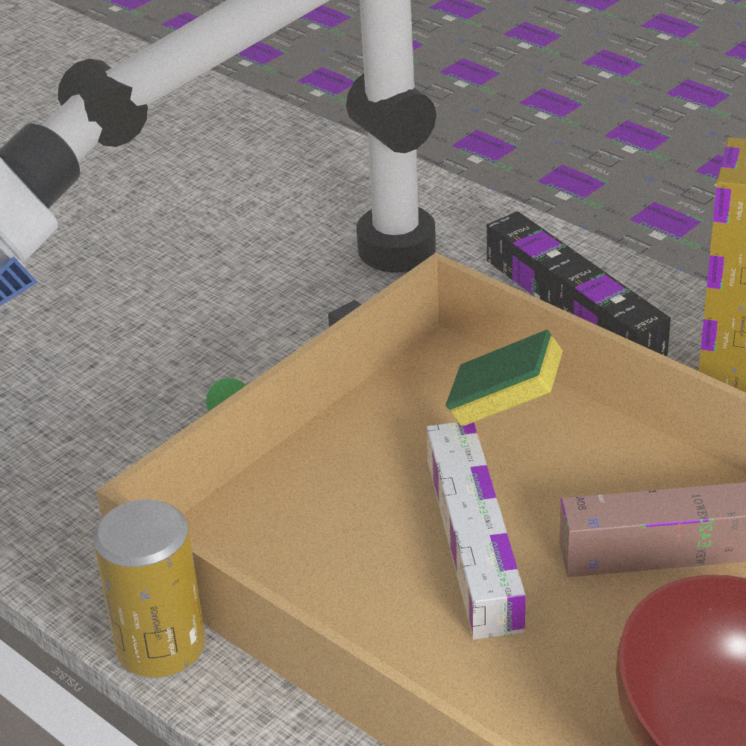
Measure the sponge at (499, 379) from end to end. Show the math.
Actual span ≈ 9.7 cm
Edge pixels: (447, 401), (560, 356)
Span in pixels = √((560 - 447)² + (401 - 356)²) = 122 px
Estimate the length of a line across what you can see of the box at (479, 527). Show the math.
Actual span ≈ 4.4 cm
Edge pixels: (447, 536), (503, 522)
Span in pixels = √((503 - 447)² + (536 - 522)²) = 58 px
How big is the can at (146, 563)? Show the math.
Actual span ≈ 13.3 cm
Edge pixels: (134, 500), (169, 676)
Span in pixels = √((169 - 134)² + (676 - 500)²) = 179 px
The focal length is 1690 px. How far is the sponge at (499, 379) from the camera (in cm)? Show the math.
Depth = focal length · actual span / span in pixels = 1690 · 9.7 / 122 = 134.4 cm
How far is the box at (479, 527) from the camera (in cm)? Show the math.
Depth = focal length · actual span / span in pixels = 1690 · 4.4 / 58 = 128.2 cm
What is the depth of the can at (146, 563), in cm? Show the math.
Depth = focal length · actual span / span in pixels = 1690 · 13.3 / 179 = 125.6 cm
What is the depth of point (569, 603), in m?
1.26
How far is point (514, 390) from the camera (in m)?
1.33
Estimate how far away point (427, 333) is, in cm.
153.0
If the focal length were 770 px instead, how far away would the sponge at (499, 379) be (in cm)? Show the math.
Depth = focal length · actual span / span in pixels = 770 · 9.7 / 122 = 61.2 cm
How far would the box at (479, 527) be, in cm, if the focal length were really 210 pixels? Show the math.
Depth = focal length · actual span / span in pixels = 210 · 4.4 / 58 = 15.9 cm
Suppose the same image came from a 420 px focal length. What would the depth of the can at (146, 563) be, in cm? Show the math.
Depth = focal length · actual span / span in pixels = 420 · 13.3 / 179 = 31.2 cm
